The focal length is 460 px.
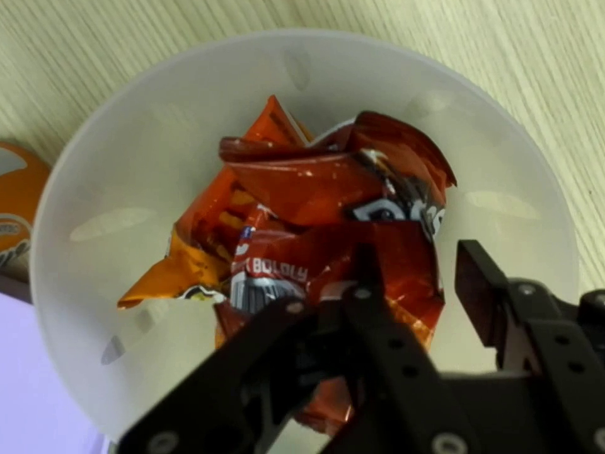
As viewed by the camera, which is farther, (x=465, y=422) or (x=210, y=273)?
(x=210, y=273)

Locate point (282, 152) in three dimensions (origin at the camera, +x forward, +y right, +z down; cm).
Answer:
(15.7, -0.7, -2.6)

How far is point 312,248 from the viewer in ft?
0.534

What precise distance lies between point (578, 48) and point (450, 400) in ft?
0.686

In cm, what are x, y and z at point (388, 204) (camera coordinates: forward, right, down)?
(15.2, 2.9, -0.8)

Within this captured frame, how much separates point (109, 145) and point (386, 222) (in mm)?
96

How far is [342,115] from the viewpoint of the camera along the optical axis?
217 millimetres

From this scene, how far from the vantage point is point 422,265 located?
0.158 meters

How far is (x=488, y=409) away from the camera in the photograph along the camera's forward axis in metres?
0.083

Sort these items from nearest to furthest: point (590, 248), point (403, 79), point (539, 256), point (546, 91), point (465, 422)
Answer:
point (465, 422) → point (403, 79) → point (539, 256) → point (546, 91) → point (590, 248)

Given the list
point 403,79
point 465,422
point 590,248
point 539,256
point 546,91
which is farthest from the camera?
point 590,248

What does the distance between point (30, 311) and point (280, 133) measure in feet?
0.618

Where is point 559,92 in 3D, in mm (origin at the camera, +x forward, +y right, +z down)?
(221, 128, -67)

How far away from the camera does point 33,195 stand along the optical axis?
8.94 inches

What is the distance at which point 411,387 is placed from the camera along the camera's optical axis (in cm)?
8.1

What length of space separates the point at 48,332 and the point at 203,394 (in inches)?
4.52

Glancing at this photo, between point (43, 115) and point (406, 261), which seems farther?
point (43, 115)

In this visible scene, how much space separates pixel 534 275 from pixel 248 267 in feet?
0.380

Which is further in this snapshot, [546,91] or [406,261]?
[546,91]

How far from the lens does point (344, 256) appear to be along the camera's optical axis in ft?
0.525

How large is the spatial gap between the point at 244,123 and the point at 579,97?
0.549ft

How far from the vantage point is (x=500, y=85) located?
0.221 m

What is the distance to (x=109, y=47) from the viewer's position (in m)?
0.226
